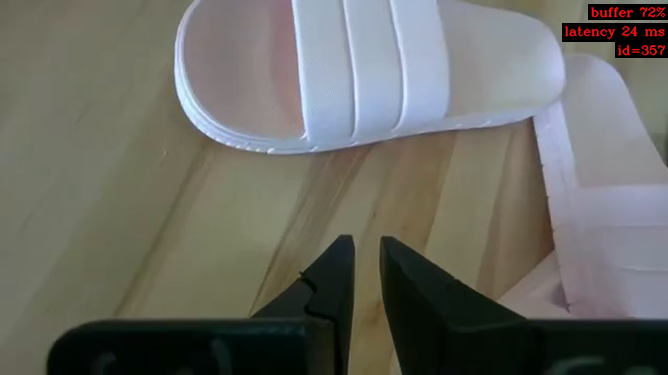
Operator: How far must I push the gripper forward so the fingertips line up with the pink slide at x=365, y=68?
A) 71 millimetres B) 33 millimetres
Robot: A)
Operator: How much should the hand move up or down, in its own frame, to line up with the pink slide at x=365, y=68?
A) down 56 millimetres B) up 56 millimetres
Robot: B)
